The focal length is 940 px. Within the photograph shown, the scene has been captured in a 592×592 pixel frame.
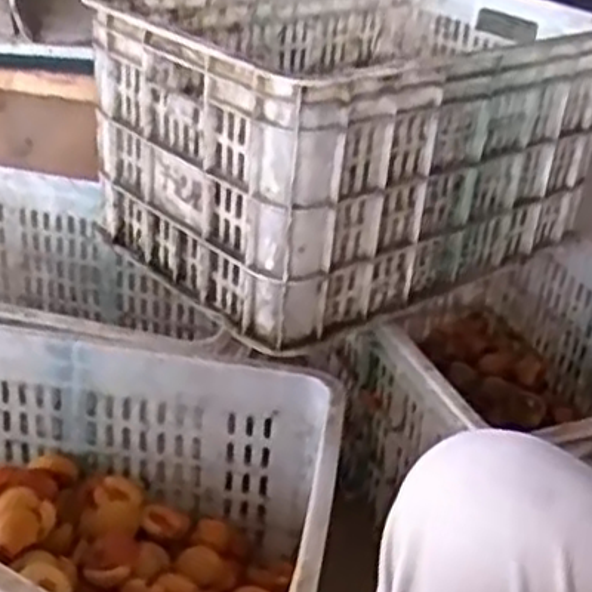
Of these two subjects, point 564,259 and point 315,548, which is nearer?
point 315,548

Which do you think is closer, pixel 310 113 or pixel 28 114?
pixel 310 113

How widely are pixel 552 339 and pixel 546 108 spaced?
14.83 inches

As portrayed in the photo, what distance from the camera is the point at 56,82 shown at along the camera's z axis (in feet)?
5.547

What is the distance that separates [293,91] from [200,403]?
0.324m

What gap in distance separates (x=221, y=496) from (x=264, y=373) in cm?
16.0

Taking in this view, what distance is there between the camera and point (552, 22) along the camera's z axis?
3.994 feet

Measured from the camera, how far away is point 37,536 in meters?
0.846

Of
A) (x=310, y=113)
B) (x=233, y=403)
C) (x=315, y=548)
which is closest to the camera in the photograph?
(x=315, y=548)

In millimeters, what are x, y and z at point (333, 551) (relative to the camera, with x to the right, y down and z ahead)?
(46, 311, 1151)

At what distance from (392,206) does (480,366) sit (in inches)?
18.04

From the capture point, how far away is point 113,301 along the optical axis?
4.425ft

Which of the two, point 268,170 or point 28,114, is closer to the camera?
point 268,170

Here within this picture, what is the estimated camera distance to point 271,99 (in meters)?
0.793

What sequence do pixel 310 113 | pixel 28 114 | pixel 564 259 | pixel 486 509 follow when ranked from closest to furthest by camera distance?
pixel 486 509 < pixel 310 113 < pixel 564 259 < pixel 28 114

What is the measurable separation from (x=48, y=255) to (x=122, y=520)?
0.531 m

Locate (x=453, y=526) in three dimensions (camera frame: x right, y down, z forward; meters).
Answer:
(0.075, 0.110, 0.450)

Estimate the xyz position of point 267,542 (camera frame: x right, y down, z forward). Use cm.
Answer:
(-3.0, 25.8, 99.1)

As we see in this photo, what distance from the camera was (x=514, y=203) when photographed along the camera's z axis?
1120mm

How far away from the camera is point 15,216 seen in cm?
131.2

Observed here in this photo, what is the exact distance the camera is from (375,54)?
1.350 meters

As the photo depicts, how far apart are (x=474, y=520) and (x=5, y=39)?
1.425 m

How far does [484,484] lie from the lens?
1.523ft
